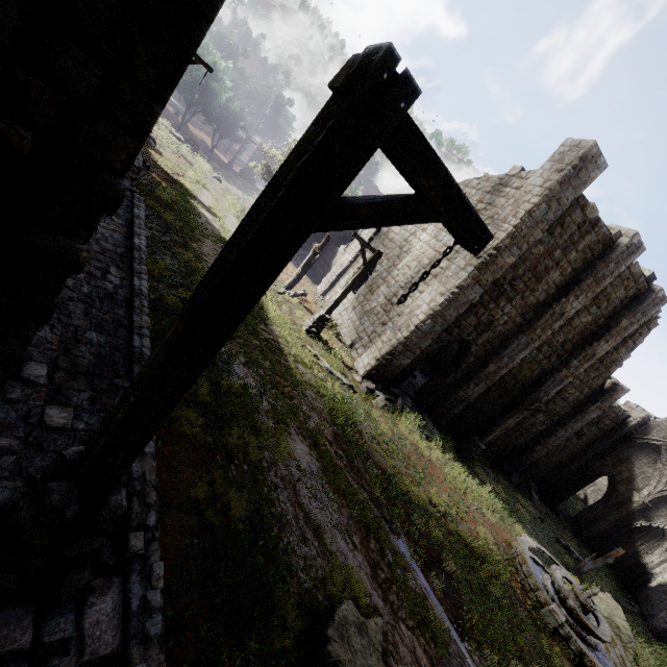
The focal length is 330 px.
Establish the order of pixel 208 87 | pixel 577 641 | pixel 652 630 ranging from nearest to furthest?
pixel 577 641, pixel 652 630, pixel 208 87

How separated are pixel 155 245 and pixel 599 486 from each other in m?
53.4

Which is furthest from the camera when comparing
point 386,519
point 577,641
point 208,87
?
point 208,87

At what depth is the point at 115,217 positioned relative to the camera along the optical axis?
8.98 m

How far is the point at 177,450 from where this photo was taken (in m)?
5.79

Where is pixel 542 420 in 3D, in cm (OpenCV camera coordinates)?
(1300, 541, 2075)

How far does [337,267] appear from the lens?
23109 millimetres

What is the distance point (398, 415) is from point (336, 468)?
227 inches

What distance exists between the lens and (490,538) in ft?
36.2

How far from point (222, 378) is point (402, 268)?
12356 millimetres

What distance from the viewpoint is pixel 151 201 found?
14438 millimetres

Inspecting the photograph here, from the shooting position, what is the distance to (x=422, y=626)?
6402mm

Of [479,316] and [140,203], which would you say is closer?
[140,203]

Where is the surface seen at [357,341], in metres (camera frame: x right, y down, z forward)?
(1.28, 0.41, 17.47)

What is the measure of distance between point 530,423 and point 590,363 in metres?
5.05

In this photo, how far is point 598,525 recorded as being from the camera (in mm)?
23359

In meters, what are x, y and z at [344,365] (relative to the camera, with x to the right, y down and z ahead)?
(0.49, 1.44, 15.08)

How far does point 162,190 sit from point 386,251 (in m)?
12.4

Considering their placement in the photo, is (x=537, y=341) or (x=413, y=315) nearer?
(x=413, y=315)

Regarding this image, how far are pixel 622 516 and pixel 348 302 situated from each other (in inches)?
938

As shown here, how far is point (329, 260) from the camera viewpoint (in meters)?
25.5

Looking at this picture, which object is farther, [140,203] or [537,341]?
[537,341]

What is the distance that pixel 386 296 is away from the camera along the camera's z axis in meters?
17.6
